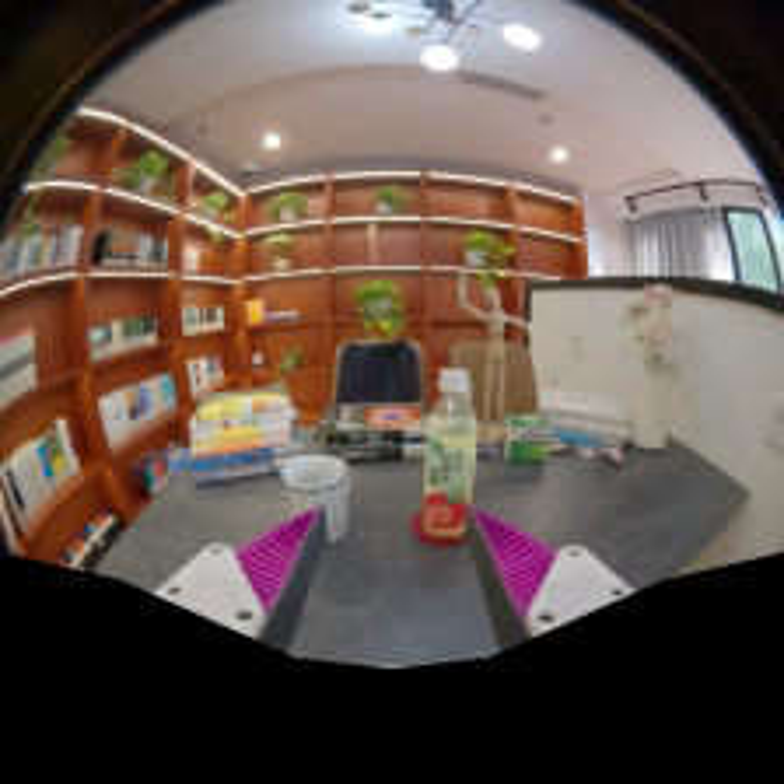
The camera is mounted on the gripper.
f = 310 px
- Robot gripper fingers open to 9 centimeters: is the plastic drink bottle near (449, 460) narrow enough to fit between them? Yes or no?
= yes
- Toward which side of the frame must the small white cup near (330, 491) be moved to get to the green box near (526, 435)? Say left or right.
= right
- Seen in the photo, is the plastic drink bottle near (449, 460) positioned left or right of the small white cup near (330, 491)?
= right
